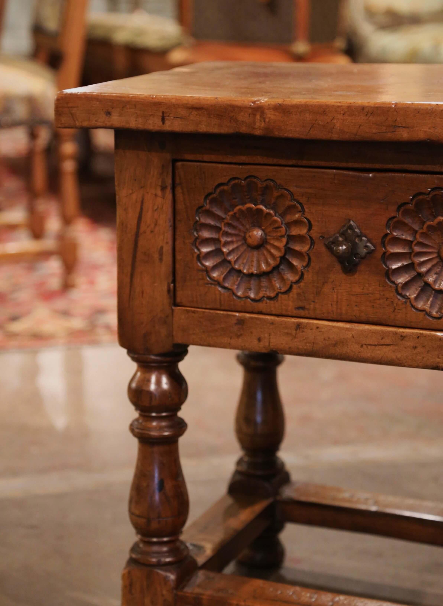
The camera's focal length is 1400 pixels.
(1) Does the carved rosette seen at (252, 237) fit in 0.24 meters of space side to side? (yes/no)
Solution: yes
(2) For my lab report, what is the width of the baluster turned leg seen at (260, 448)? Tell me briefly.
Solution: Roughly 0.05 meters.
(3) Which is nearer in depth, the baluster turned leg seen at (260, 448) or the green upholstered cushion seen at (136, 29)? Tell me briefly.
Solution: The baluster turned leg.
